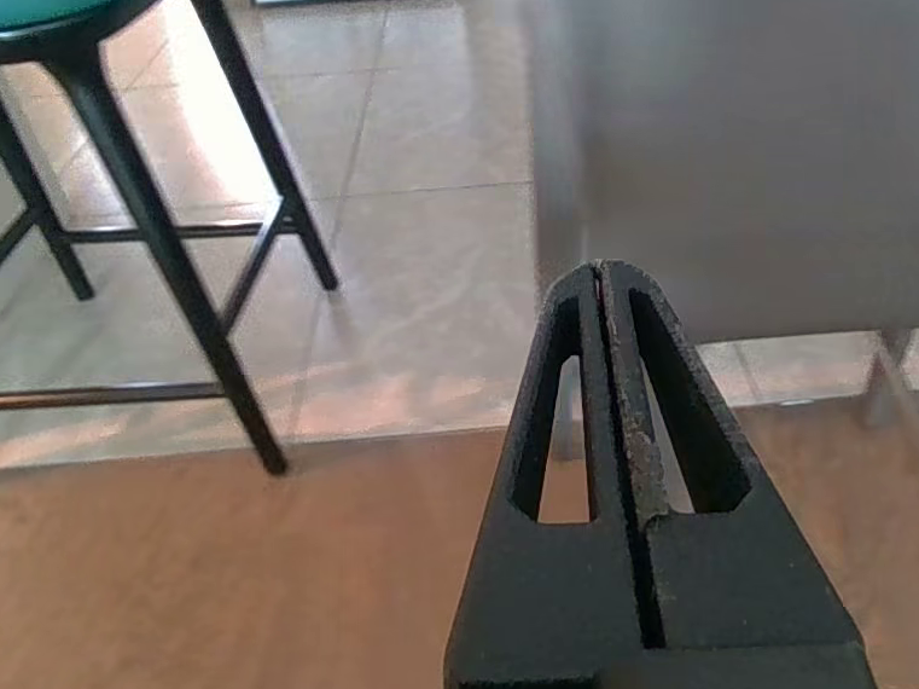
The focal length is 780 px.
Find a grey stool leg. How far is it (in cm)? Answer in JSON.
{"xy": [80, 69], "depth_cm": 69.5}
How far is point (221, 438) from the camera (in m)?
1.027
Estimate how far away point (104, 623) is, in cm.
83.2
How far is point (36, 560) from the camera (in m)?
0.896
